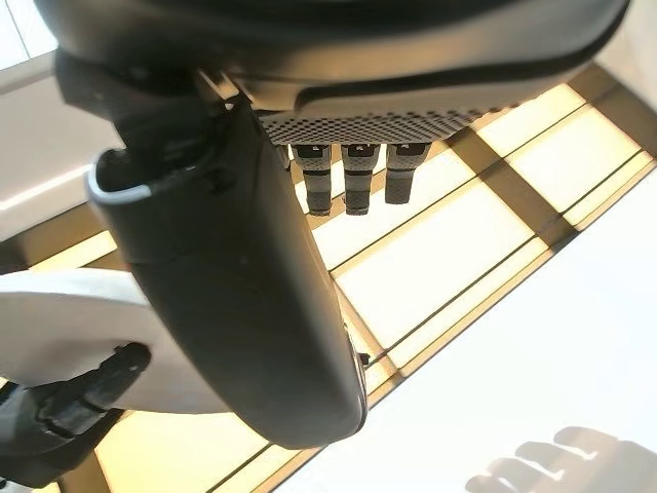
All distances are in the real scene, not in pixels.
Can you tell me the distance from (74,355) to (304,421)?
0.233 metres

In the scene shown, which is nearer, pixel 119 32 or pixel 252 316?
pixel 119 32

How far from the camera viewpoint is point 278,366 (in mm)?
77

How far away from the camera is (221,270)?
2.17 inches

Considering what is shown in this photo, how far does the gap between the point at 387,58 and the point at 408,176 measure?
110mm

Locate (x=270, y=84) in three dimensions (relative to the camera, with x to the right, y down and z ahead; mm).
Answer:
(-8, -26, 48)

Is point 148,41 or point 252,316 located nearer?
point 148,41

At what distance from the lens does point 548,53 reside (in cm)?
4.9

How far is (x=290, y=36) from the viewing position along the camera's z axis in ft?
0.133

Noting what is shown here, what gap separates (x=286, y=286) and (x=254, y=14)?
4.5 centimetres

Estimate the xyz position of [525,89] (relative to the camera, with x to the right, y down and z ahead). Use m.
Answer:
(0.035, -0.029, 0.054)

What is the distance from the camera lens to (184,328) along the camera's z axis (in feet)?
0.209

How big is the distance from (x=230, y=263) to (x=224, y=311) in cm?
1.3

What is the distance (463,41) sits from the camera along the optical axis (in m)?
0.044

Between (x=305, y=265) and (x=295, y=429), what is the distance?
0.065m

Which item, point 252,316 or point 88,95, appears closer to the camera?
point 88,95

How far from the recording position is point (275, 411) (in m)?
0.091

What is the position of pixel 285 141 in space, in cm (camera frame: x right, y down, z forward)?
(-1.1, -3.2, 8.7)

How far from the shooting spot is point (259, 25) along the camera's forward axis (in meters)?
0.039

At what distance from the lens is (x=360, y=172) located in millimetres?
151
